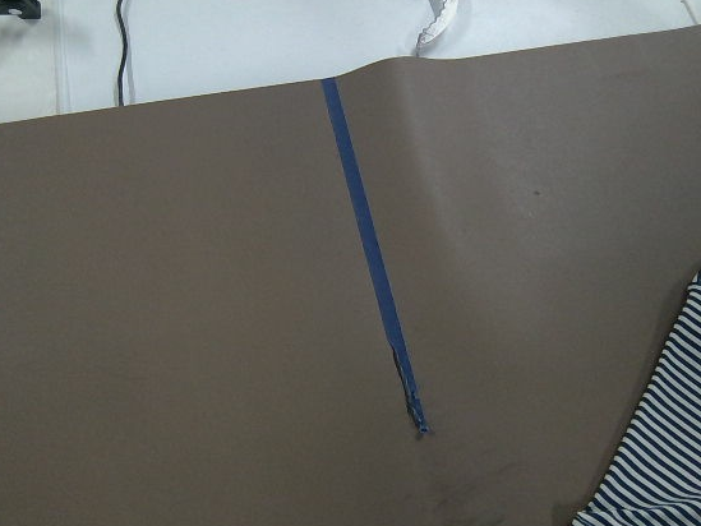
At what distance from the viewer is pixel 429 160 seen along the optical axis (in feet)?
1.350

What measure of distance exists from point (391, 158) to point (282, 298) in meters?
0.124

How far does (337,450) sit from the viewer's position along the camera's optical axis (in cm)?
33.7

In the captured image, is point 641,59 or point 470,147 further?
point 641,59

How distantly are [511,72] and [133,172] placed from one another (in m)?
0.278

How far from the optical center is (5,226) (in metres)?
0.368

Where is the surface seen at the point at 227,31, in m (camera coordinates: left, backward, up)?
(0.115, -0.562, 0.218)

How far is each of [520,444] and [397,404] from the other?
7.5cm

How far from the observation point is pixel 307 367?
0.353 metres

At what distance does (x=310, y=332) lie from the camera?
0.361 meters

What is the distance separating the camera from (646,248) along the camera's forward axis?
1.319ft

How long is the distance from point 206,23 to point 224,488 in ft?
1.408

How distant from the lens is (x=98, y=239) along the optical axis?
370mm

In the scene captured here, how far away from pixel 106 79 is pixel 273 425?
14.30 inches

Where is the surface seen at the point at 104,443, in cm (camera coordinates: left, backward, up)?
(13.9, -32.7, -10.2)

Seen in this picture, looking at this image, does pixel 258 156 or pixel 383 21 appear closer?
pixel 258 156

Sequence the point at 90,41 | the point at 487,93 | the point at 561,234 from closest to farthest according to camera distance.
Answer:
the point at 561,234, the point at 487,93, the point at 90,41

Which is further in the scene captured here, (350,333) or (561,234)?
(561,234)

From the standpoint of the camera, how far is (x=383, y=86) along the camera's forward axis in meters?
0.429

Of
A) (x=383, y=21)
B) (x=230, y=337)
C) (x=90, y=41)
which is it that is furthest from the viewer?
(x=383, y=21)

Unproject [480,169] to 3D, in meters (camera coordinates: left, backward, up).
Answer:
(-0.089, -0.412, 0.064)

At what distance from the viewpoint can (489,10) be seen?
60.4cm

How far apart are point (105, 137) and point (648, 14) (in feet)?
1.787
